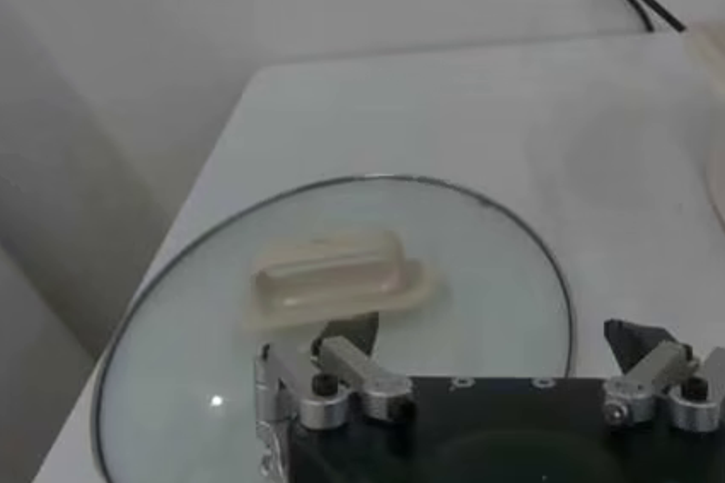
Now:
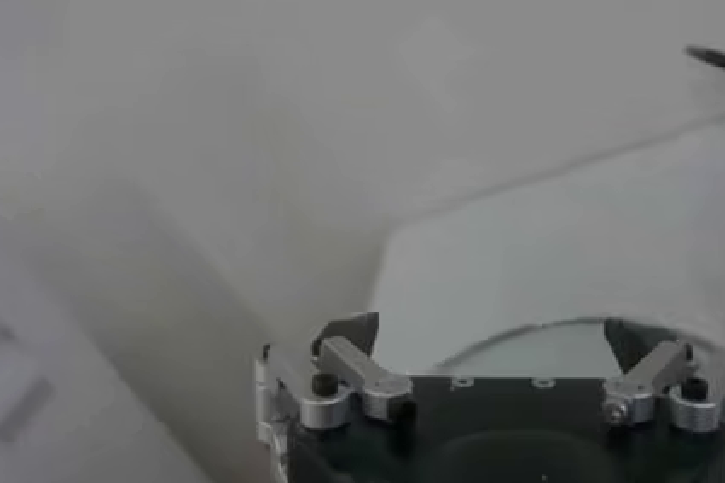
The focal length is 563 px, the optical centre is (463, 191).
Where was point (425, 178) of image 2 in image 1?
[303, 24]
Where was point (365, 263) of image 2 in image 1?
[228, 100]
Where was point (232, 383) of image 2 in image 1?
[67, 196]
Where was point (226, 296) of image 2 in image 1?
[67, 103]
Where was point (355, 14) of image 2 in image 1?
out of view
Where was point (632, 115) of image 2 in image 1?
[519, 9]
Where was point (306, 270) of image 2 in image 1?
[162, 94]
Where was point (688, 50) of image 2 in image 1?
out of view
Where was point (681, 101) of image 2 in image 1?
[567, 7]
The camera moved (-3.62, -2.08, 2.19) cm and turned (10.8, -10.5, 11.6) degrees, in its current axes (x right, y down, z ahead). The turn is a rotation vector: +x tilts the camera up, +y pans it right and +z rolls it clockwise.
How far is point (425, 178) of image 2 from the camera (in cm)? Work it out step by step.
Same point in image 1: (303, 24)
Lens distortion: small
Without the rotation = (303, 24) rotated by (-10.8, 10.5, -11.6) degrees = (395, 161)
Disparity in x = 395 - 425 = -30 px
Pixels from centre = 395 - 463 = -68 px
Depth = (focal length * move right - pixels from centre * move ahead) / disparity = (563 * (-3.62) - (-68) * 2.19) / (-30) = (-2038.06 - (-148.92)) / (-30) = -1889.14 / (-30) = 63.0 cm
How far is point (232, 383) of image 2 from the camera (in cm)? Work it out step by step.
Same point in image 1: (67, 196)
Lens distortion: small
Without the rotation = (67, 196) rotated by (-10.8, 10.5, -11.6) degrees = (214, 362)
Disparity in y = 362 - 383 = -21 px
Pixels from centre = 362 - 191 = 171 px
Depth = (focal length * move down - pixels from centre * move ahead) / disparity = (563 * (-2.08) - 171 * 2.19) / (-21) = (-1171.04 - 374.49) / (-21) = -1545.53 / (-21) = 73.6 cm
